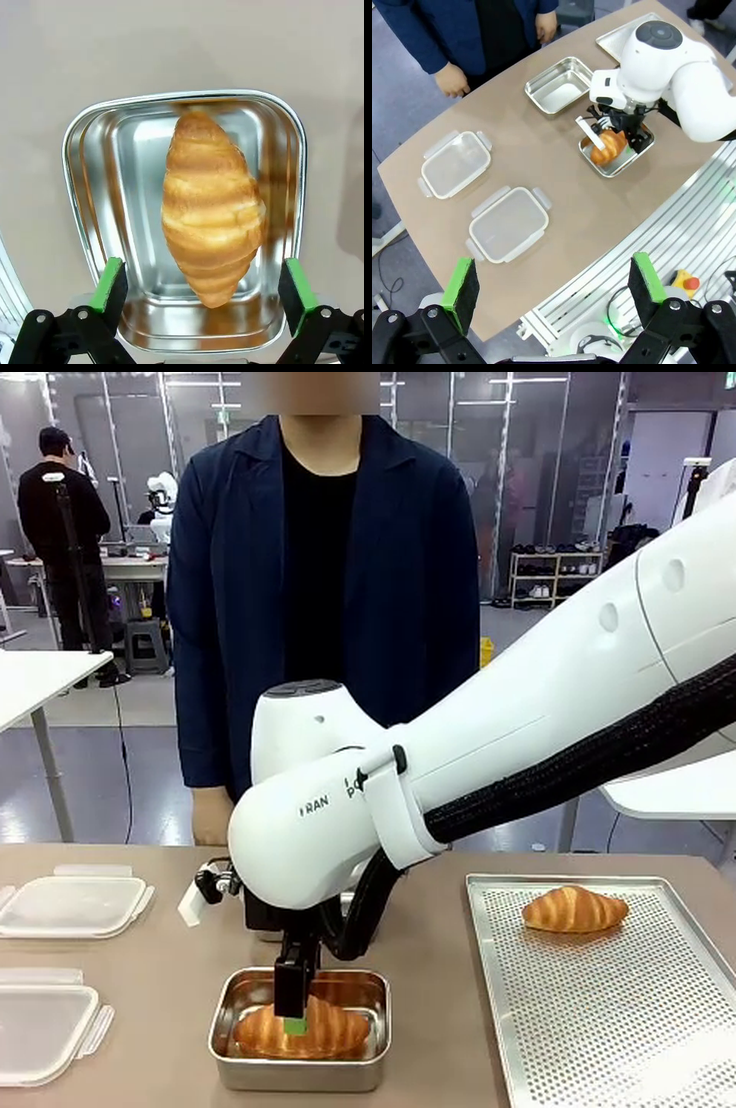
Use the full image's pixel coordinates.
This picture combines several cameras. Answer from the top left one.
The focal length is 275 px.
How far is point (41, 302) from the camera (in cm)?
24.9
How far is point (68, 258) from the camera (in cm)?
22.6
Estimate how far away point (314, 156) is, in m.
0.19
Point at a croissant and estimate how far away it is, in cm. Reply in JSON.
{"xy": [209, 204], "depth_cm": 15.6}
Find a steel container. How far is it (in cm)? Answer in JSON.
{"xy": [84, 173], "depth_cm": 15.0}
